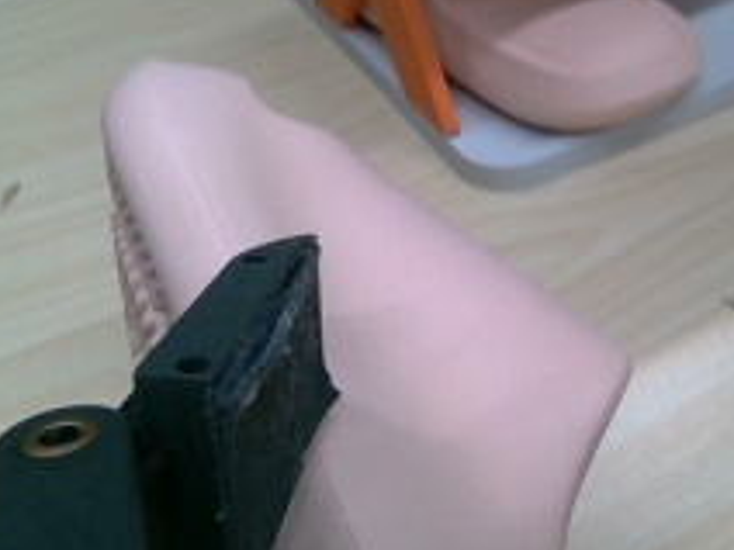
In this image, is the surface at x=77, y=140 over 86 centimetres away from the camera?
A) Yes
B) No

B) No

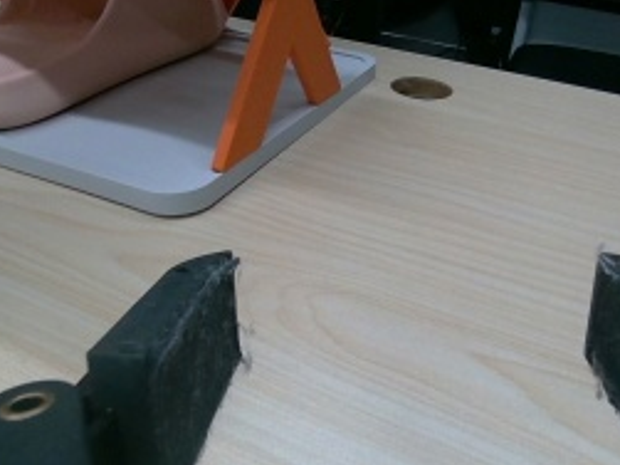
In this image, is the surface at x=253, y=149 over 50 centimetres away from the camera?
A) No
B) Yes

A) No

